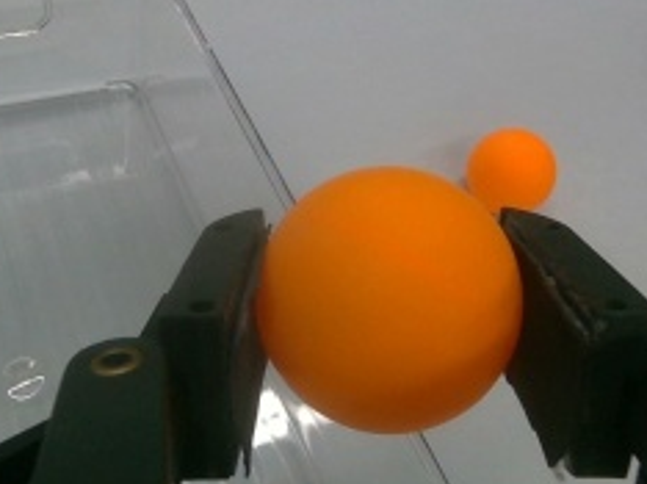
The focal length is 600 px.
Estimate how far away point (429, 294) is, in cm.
6.8
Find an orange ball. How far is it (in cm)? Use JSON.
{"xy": [391, 294], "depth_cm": 6.9}
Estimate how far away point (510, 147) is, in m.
0.26
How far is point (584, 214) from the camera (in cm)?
30.2
